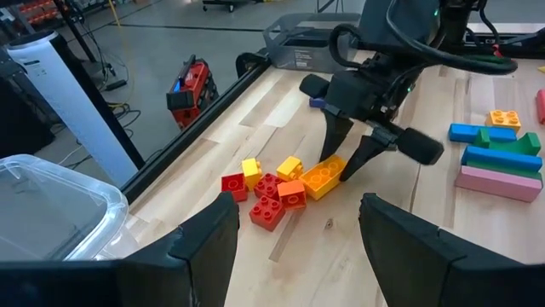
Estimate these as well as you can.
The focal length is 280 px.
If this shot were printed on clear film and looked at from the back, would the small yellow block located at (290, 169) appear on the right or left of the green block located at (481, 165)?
right
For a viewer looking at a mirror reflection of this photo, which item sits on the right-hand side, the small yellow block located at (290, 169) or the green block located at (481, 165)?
the small yellow block
